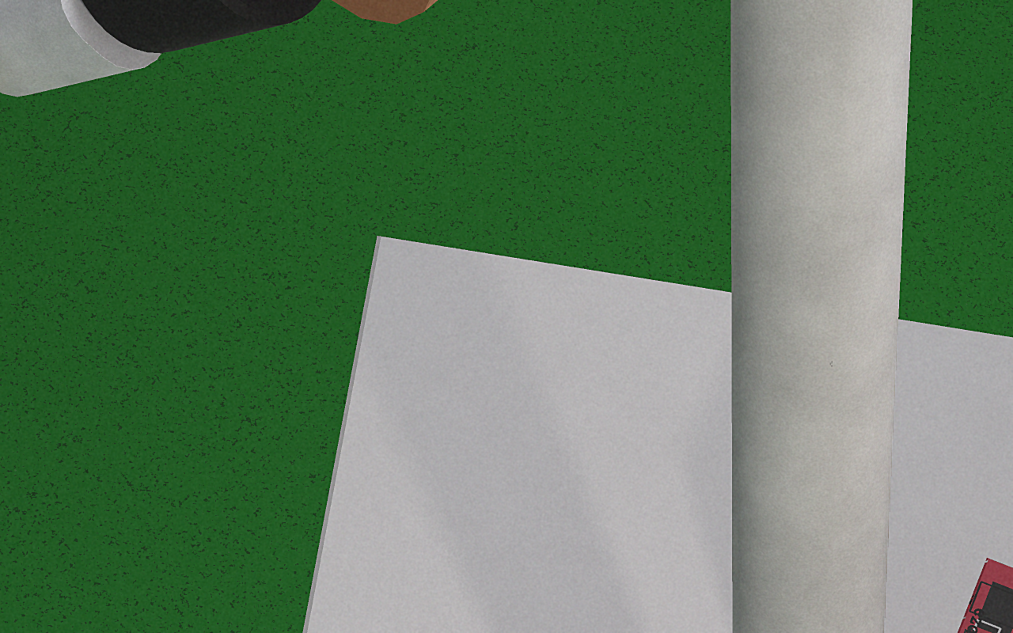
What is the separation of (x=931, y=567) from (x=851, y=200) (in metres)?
0.577

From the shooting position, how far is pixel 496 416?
1.469 meters

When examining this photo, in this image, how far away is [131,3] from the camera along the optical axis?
1031mm

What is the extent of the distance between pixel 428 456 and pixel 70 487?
34.25 inches

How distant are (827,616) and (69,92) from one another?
1610 mm

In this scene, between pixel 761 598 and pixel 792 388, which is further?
pixel 761 598

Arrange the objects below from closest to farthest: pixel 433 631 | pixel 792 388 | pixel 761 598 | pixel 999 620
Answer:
1. pixel 792 388
2. pixel 761 598
3. pixel 999 620
4. pixel 433 631

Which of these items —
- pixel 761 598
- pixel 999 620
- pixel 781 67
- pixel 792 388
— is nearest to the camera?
pixel 781 67

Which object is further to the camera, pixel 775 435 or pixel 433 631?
pixel 433 631

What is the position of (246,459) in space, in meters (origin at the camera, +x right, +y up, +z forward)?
(-0.187, -0.103, 2.307)

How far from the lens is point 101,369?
234.7cm

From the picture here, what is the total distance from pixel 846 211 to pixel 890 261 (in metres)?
0.033

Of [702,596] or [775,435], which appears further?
[702,596]

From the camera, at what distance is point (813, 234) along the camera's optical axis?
897 millimetres

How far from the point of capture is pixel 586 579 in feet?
4.639

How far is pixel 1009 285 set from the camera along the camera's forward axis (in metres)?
2.506

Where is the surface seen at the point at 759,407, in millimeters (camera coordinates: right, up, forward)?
(75, -27, 952)

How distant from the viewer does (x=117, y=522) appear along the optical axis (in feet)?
7.406

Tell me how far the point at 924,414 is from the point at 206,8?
58.2cm

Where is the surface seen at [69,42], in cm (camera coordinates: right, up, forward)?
(-14.3, 9.0, 105.0)

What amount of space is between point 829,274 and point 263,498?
4.630 ft

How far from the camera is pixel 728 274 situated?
2479mm

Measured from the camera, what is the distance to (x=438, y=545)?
1417 mm
